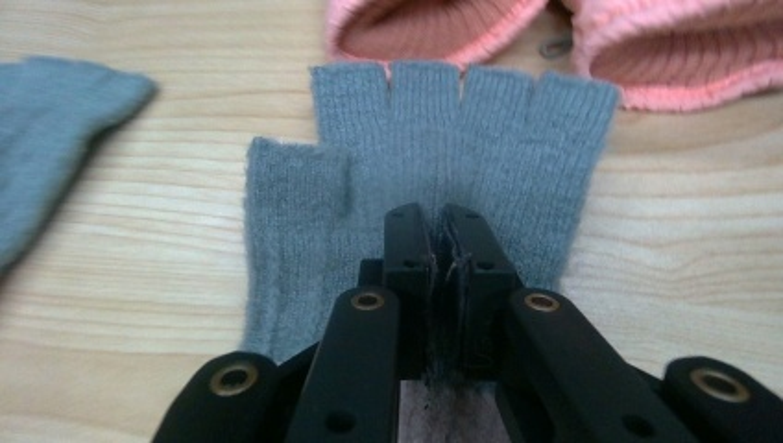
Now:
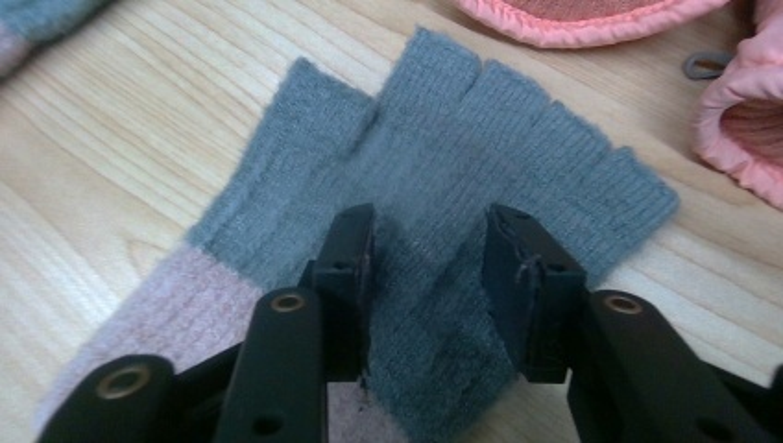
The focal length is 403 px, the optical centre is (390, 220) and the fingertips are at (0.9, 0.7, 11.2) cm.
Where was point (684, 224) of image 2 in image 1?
[612, 141]
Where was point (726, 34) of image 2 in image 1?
[552, 24]
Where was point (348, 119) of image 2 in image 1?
[329, 177]
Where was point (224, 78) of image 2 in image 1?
[202, 216]
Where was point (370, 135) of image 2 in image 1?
[351, 183]
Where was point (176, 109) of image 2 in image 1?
[172, 261]
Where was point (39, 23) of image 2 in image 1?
[3, 248]
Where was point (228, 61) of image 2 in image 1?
[199, 202]
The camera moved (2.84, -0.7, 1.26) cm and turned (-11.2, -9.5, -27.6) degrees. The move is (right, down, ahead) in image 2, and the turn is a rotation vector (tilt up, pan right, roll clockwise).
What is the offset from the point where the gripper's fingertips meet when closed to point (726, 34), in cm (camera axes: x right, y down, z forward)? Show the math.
In image 1: (552, 24)
Lens distortion: small
With the camera's turn undone = (552, 24) rotated by (11.2, 9.5, 27.6) degrees = (771, 32)
Disparity in x = 771 − 726 = 45 px
Pixels from centre = 771 − 390 = 381 px
Depth = (focal length × move right − pixels from centre × move ahead) ÷ disparity = (403 × 2.84 − 381 × 1.26) ÷ 45 = (1144.52 − 480.06) ÷ 45 = 664.46 ÷ 45 = 14.8 cm
Right of the camera ≈ 12.5 cm
Down from the camera ≈ -6.9 cm
Offset = (right, down, depth) − fingertips = (12.5, -6.9, 14.8) − (0.9, 0.7, 11.2) = (11.6, -7.6, 3.6) cm
Between the fingers? no
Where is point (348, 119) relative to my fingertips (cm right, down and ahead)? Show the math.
In image 1: (329, 177)
Lens distortion: small
With the camera's turn undone = (329, 177) rotated by (11.2, 9.5, 27.6) degrees = (440, 89)
Disparity in x = 440 − 348 = 92 px
Pixels from centre = 440 − 390 = 50 px
Depth = (focal length × move right − pixels from centre × move ahead) ÷ disparity = (403 × 2.84 − 50 × 1.26) ÷ 92 = (1144.52 − 63) ÷ 92 = 1081.52 ÷ 92 = 11.8 cm
Right of the camera = (x − centre x) × depth ÷ focal length = (348 − 390) × 11.8 ÷ 403 = -1.2 cm
Down from the camera = (y − centre y) × depth ÷ focal length = (119 − 220) × 11.8 ÷ 403 = -3.0 cm
Offset = (right, down, depth) − fingertips = (-1.2, -3.0, 11.8) − (0.9, 0.7, 11.2) = (-2.1, -3.7, 0.6) cm
Between the fingers? no
